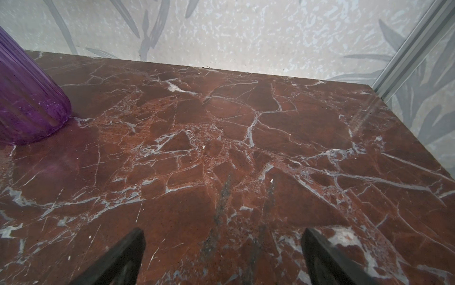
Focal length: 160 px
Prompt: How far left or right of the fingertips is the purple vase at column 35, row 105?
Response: 24.3 cm left

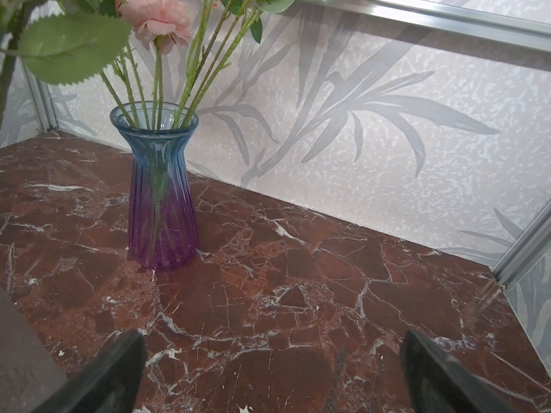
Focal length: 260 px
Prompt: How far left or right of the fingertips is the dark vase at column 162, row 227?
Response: 14.7 cm left

